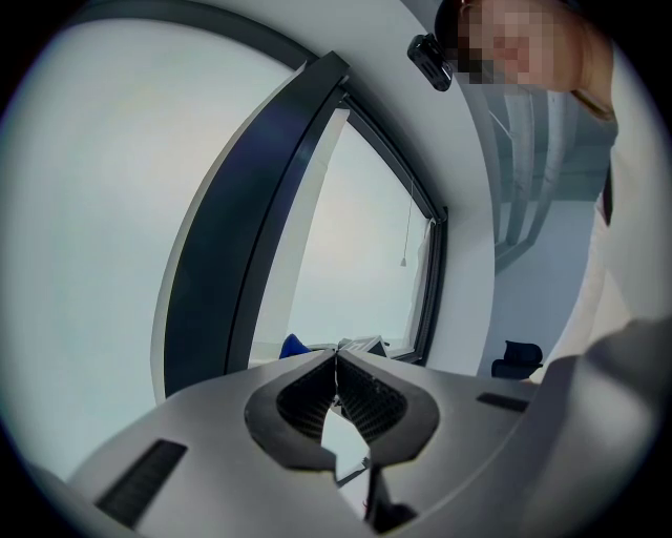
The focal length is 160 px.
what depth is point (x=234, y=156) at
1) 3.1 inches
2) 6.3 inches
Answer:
2
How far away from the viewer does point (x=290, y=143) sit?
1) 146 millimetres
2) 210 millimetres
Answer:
2
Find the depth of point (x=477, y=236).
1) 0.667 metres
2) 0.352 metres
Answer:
1
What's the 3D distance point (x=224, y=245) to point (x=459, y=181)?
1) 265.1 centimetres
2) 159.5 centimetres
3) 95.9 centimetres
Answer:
3
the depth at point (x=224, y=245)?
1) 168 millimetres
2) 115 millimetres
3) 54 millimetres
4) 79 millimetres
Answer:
1
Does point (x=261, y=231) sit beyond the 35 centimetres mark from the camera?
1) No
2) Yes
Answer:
1
